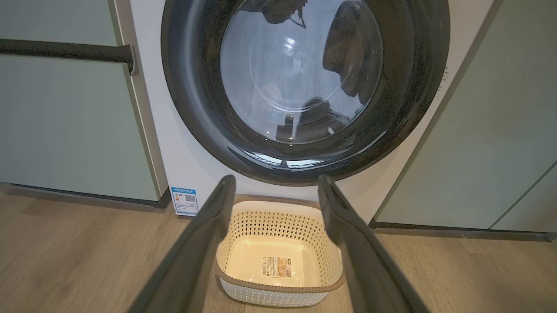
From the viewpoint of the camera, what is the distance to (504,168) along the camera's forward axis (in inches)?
20.13

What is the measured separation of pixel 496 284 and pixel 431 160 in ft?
1.601

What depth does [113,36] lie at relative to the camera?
362 millimetres

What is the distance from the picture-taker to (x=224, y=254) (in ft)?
1.695

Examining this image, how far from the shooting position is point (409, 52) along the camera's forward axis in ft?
1.109

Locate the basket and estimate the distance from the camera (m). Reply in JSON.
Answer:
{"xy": [278, 219], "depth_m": 0.604}

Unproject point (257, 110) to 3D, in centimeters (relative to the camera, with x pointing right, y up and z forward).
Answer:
(-4.3, 8.6, 44.8)

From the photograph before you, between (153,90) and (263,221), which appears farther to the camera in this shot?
(263,221)

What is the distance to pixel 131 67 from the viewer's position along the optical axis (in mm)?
398

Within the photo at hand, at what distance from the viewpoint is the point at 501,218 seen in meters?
0.633

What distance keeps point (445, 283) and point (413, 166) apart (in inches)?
14.98

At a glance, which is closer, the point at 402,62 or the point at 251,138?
the point at 402,62

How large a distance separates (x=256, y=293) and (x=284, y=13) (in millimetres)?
512

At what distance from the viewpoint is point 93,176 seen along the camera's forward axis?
1.820 ft

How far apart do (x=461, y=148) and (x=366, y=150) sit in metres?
0.244

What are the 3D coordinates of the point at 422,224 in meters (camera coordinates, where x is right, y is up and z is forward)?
(0.448, -0.226, 0.645)

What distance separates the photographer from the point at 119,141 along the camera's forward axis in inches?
19.26

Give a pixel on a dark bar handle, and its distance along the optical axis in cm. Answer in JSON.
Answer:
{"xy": [65, 50], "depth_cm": 37.3}
